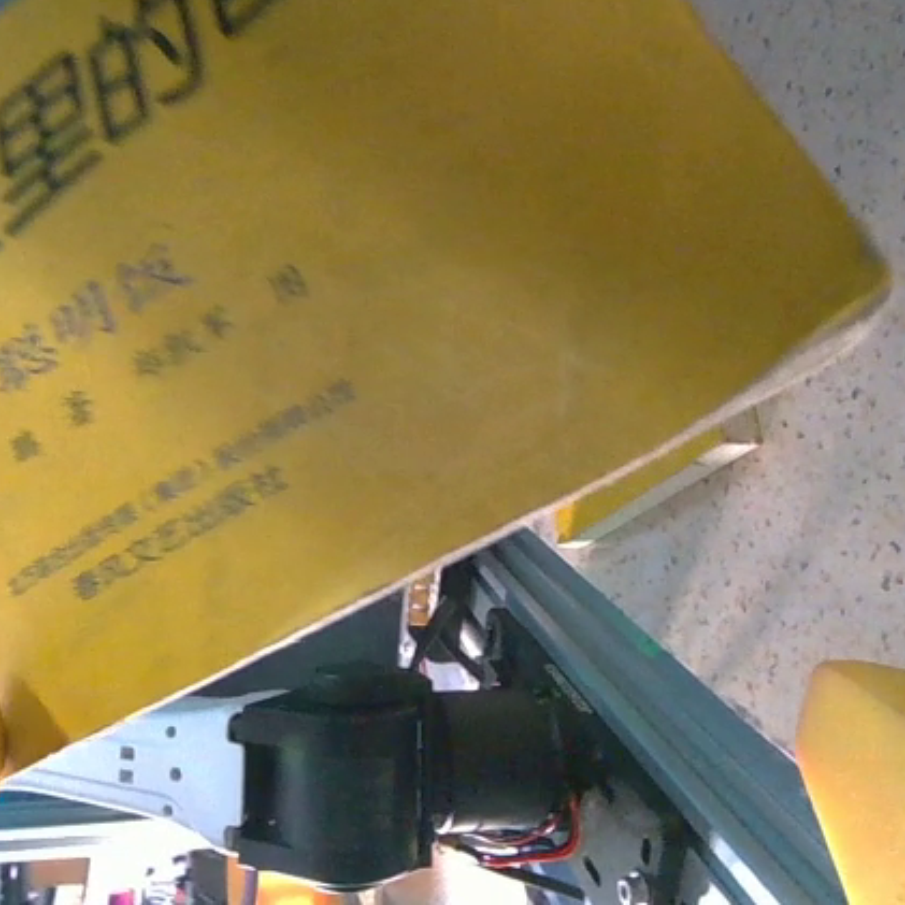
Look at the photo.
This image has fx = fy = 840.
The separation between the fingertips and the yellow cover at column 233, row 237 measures 54mm.
